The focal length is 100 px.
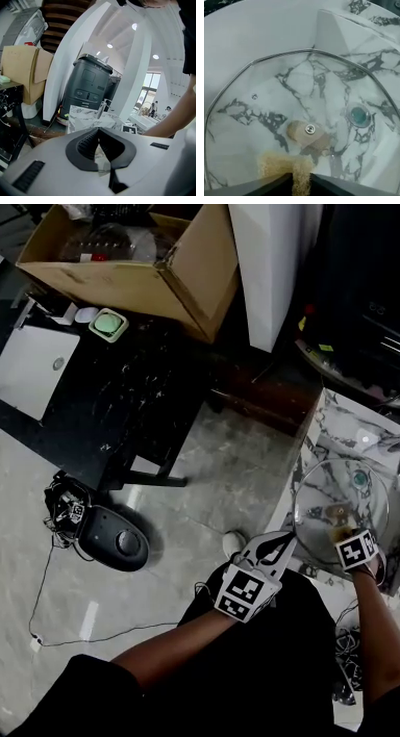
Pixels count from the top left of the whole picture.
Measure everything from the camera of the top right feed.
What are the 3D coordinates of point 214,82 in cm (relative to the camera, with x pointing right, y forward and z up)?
(-15.7, 15.4, 3.7)

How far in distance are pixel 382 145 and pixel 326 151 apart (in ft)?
0.394

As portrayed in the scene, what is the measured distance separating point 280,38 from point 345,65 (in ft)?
0.479

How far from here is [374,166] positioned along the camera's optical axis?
137 mm

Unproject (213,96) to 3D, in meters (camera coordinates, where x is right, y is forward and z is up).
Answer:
(-0.174, 0.165, 0.012)

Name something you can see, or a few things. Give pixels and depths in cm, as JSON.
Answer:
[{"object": "lid", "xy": [250, 106], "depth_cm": 19.9}]

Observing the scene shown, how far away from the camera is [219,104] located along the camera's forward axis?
0.185 meters

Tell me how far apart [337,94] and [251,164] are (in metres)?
0.222

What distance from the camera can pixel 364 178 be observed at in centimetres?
12.5

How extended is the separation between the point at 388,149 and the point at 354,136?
85 millimetres

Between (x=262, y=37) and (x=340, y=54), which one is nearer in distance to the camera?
(x=262, y=37)

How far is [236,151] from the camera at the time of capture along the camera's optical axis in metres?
0.145

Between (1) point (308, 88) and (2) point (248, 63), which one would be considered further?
(1) point (308, 88)

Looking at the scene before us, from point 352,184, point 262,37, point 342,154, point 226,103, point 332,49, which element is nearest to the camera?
point 352,184

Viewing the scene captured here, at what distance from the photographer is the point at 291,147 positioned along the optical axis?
0.155 meters

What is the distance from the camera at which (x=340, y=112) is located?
19.9 centimetres

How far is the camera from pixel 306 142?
14.5cm

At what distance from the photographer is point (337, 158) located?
0.147m
